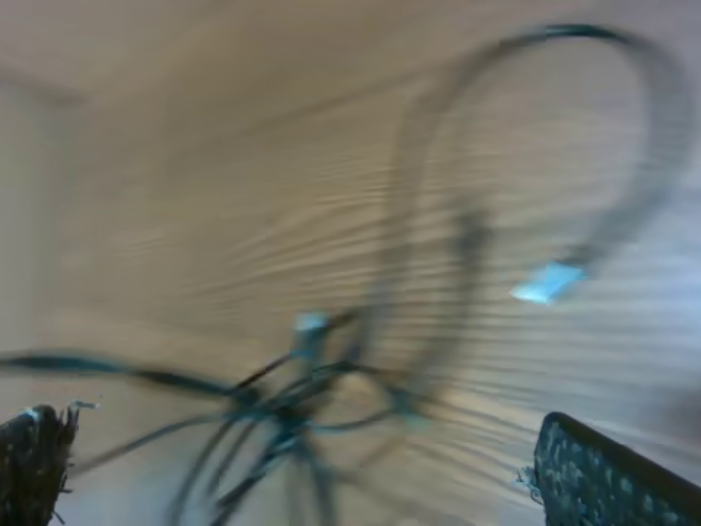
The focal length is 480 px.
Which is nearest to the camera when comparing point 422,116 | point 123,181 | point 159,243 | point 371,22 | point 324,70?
point 422,116

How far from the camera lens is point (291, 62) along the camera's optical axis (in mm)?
434

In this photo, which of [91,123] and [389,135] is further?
[91,123]

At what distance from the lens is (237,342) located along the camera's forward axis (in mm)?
437

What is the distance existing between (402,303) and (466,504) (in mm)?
124

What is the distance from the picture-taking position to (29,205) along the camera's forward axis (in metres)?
0.816

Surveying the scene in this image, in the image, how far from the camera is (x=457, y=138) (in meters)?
0.307

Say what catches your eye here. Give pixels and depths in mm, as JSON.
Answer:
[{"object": "silver plug", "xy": [554, 281], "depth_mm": 259}]

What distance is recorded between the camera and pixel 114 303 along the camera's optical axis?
0.642 meters

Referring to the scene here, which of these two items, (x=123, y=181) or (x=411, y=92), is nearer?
(x=411, y=92)

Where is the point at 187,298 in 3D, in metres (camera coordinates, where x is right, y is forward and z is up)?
(-0.180, 0.509, -0.040)

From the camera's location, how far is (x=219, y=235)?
18.89 inches

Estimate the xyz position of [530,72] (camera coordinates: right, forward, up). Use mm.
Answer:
(103, 280, 109)

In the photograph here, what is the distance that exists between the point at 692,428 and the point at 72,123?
99.9cm

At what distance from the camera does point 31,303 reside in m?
0.821

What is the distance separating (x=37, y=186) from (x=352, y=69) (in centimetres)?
73.4

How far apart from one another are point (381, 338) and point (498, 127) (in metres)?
0.153

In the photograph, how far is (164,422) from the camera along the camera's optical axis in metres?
0.512
